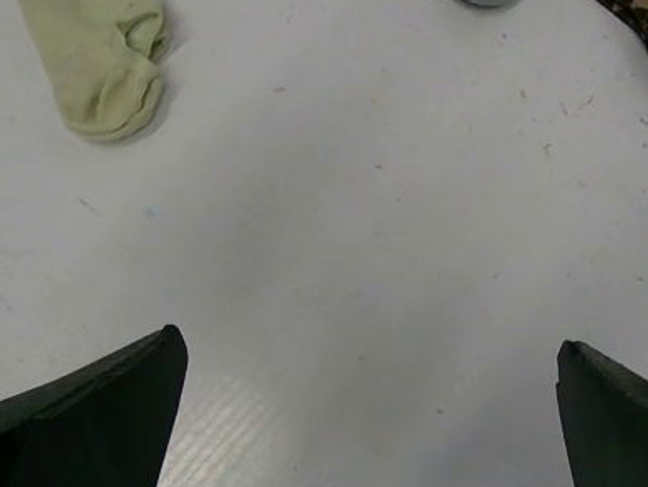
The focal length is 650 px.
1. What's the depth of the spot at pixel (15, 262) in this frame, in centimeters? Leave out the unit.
36.0
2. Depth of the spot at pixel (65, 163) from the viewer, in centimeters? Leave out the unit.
37.8
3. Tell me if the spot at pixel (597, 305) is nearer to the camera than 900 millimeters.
yep
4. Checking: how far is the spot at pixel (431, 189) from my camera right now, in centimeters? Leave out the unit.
37.4
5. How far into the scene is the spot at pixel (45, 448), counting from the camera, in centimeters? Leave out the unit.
9.5
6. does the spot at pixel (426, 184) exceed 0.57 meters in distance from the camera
nope
